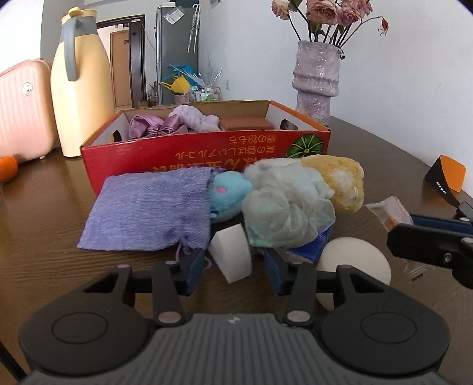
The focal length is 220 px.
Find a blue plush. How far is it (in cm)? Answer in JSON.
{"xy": [227, 194], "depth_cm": 19.4}
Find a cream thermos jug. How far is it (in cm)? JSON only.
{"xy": [80, 88], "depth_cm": 29.1}
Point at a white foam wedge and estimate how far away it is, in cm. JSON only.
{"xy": [233, 255], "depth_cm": 15.3}
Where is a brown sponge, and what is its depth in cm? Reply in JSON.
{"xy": [247, 122], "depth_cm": 41.8}
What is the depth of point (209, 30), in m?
1.888
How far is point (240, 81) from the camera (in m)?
1.475
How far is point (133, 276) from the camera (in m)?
0.091
